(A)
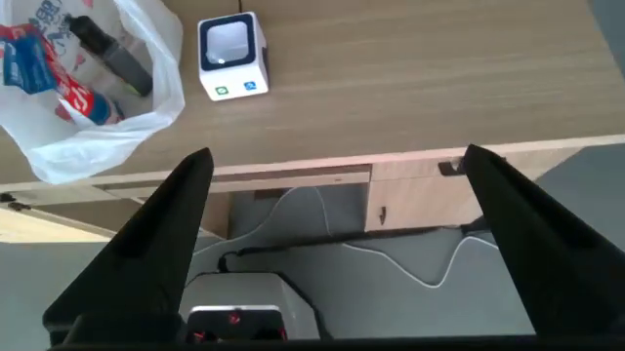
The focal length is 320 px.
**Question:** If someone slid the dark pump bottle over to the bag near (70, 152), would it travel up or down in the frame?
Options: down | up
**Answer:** down

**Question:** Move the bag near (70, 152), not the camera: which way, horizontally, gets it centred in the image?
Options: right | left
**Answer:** right

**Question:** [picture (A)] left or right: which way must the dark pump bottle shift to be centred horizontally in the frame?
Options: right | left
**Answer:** right

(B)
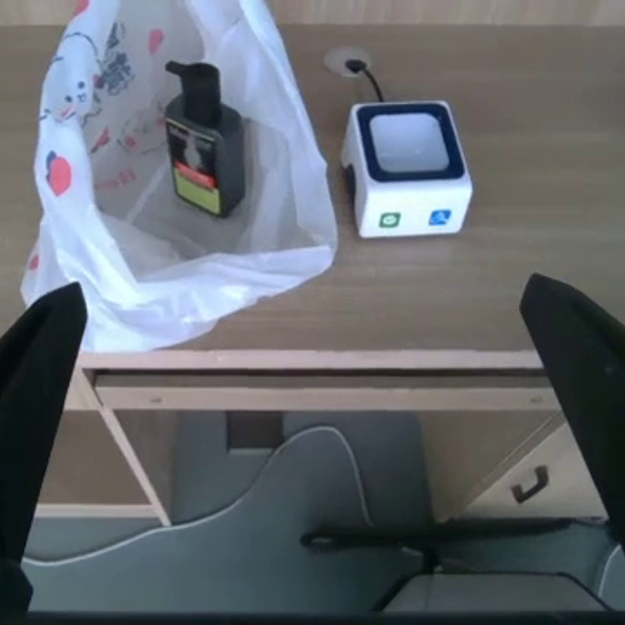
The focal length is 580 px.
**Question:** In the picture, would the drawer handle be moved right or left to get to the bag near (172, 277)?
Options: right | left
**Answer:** left

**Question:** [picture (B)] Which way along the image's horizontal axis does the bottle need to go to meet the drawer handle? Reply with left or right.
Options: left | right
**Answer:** right

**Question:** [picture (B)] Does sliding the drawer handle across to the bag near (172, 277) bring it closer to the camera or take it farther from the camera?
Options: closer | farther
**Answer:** closer

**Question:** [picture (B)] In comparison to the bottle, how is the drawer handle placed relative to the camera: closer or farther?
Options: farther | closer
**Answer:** farther

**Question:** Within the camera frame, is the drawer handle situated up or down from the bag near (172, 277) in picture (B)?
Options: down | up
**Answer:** down

